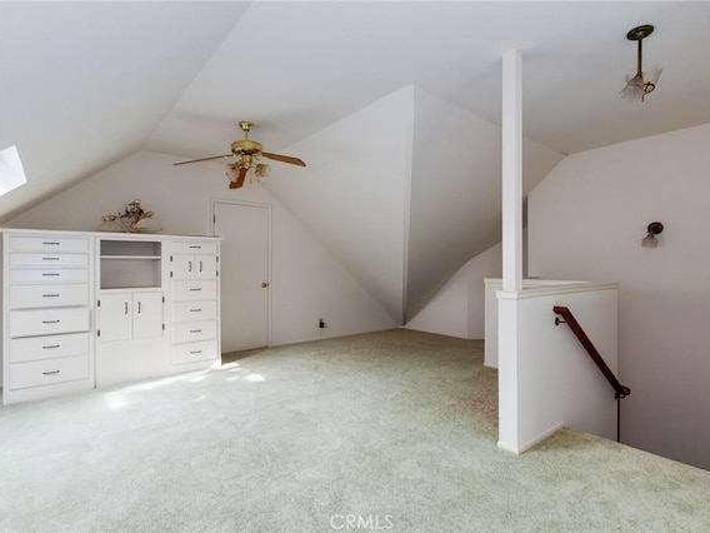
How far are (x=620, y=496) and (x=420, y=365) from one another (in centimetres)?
249

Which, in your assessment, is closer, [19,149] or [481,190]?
[19,149]

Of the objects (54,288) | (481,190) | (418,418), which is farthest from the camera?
(481,190)

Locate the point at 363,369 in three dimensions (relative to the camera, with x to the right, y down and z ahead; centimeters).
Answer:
(9, 113, 407)

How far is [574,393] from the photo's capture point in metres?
2.76

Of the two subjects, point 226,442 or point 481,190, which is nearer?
point 226,442

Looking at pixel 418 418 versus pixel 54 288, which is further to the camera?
pixel 54 288

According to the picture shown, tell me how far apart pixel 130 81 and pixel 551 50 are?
261cm

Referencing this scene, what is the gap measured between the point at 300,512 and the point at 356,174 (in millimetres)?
3143

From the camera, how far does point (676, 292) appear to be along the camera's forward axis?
3.80 m

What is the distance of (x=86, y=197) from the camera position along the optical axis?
13.2ft

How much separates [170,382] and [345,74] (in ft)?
10.4

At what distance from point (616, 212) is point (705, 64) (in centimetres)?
194

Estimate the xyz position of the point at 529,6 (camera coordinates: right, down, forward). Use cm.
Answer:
(94, -139, 198)

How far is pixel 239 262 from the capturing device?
503cm

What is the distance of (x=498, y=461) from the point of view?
2151 mm

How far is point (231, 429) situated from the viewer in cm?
260

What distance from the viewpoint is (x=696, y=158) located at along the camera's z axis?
367cm

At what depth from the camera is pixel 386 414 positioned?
284cm

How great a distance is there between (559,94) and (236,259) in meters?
4.03

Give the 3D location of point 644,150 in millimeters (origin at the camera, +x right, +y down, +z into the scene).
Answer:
(3155, -1258, 3997)

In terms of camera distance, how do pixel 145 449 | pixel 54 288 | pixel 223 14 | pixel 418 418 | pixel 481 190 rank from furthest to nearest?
1. pixel 481 190
2. pixel 54 288
3. pixel 418 418
4. pixel 145 449
5. pixel 223 14

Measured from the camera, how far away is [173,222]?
4.56m
